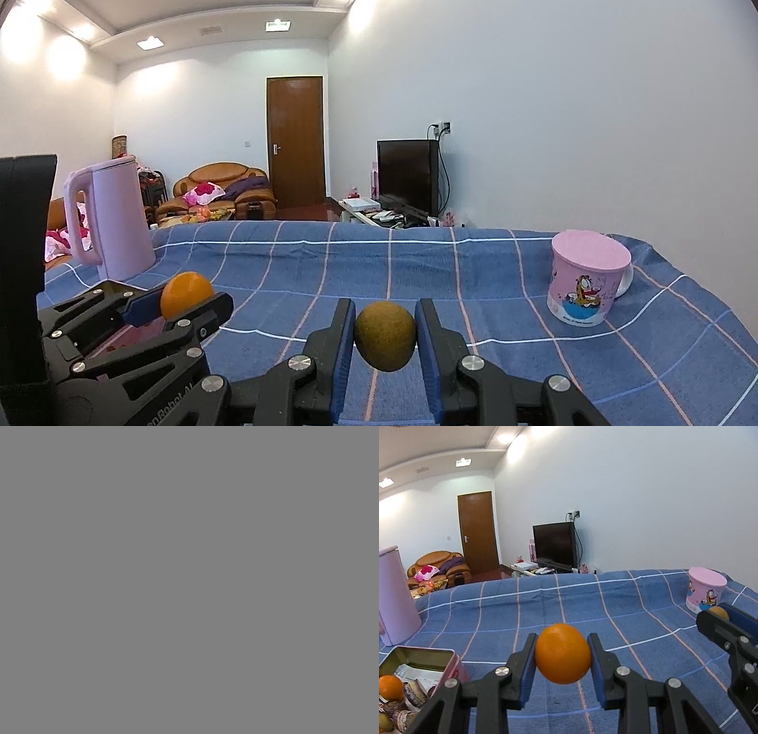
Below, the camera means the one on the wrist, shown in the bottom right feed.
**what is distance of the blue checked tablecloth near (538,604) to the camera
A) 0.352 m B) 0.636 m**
A) 0.352 m

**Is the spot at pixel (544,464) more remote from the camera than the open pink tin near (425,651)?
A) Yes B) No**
A) Yes

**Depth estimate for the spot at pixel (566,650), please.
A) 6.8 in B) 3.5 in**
B) 3.5 in

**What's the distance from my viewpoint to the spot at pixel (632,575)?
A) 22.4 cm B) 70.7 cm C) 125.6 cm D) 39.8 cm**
D) 39.8 cm

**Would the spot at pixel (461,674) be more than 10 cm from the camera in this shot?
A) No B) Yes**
B) Yes

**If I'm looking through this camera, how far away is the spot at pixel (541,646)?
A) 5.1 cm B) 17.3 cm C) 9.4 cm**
C) 9.4 cm

